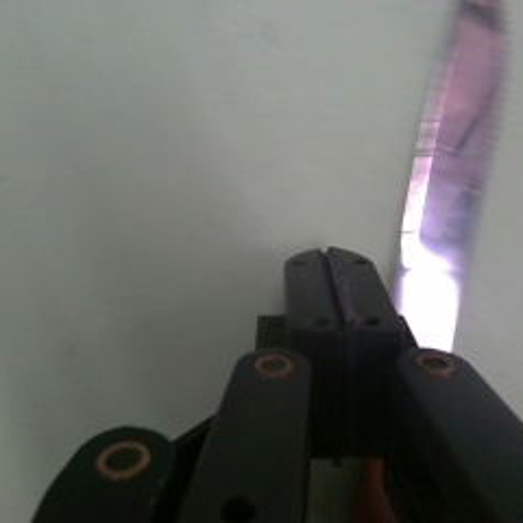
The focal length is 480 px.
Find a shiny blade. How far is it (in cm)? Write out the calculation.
Position in the image: (445, 205)
Opposite edges: (411, 162), (486, 177)
Size in the image = sqrt((486 - 411)**2 + (177 - 162)**2) = 76 px
Real size ~ 1.8 cm
Depth = focal length * real size / size in the image = 480 * 1.8 / 76 = 11.4 cm
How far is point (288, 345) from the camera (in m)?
0.076
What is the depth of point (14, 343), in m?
0.117
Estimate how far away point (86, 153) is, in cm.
12.1
